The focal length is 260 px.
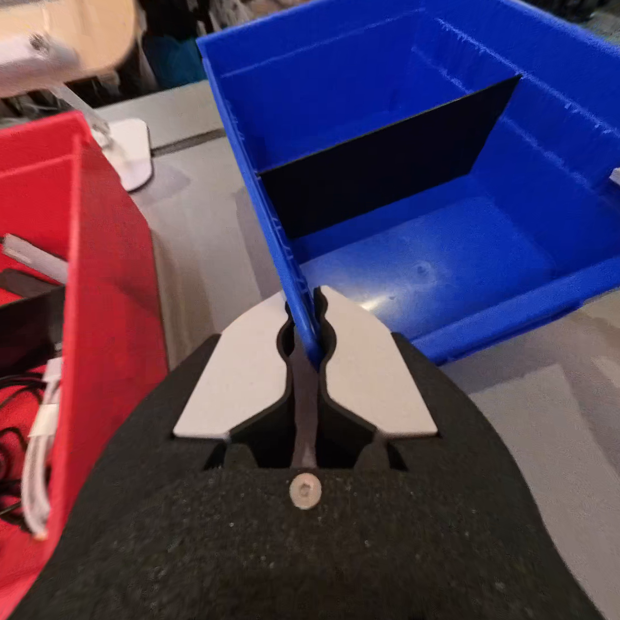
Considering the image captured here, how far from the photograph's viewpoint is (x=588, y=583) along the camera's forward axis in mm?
137

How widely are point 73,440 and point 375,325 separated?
118 millimetres

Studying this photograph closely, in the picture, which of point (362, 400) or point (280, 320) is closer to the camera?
point (362, 400)

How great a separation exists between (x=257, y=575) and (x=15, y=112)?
90.66 inches

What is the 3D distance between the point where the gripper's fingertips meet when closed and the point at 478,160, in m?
0.211

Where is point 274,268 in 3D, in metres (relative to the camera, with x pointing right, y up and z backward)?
(-0.034, 0.039, -0.247)

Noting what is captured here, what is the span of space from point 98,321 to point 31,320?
7.8 cm

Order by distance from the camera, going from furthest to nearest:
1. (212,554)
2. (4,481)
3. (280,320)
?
(4,481) → (280,320) → (212,554)

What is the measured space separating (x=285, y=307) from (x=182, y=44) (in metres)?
2.250

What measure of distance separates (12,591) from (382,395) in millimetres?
204

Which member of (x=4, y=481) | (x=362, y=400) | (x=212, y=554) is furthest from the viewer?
(x=4, y=481)

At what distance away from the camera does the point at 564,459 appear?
163 millimetres

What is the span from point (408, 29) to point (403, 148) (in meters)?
0.151

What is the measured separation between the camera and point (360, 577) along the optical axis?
0.039 metres

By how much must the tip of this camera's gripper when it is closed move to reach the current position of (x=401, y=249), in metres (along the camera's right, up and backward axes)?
(0.079, 0.041, -0.079)

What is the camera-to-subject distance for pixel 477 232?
22.0 cm

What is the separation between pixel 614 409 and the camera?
0.570 feet

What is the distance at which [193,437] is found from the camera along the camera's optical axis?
62 millimetres

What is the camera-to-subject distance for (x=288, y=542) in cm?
4.3

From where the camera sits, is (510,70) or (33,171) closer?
(510,70)

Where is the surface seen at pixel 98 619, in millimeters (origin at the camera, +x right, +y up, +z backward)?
(-29, -43, -36)

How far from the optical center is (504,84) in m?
0.178

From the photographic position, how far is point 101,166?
0.202m

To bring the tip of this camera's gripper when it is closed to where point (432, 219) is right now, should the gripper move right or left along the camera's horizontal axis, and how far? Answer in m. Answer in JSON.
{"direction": "right", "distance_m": 0.109}

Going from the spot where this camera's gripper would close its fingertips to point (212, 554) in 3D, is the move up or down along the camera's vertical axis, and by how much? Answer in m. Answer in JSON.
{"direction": "down", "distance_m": 0.049}

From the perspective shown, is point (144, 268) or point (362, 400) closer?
point (362, 400)

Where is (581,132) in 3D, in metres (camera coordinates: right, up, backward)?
(0.168, 0.110, -0.161)
